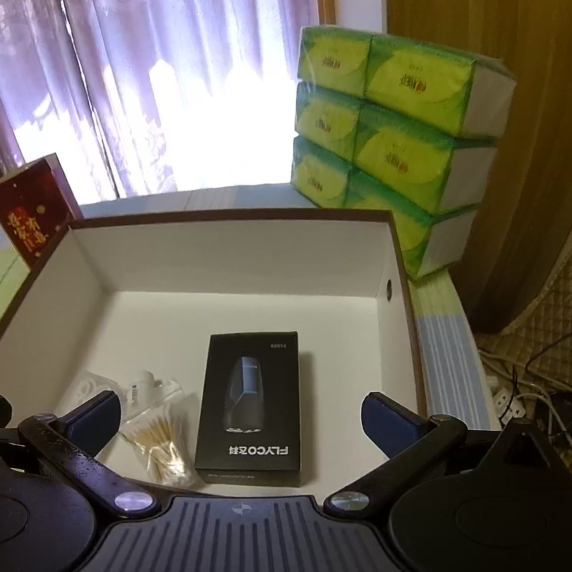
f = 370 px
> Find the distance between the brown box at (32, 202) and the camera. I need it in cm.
41.3
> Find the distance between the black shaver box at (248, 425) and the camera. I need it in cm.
27.1
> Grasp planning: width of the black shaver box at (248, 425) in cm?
7.8
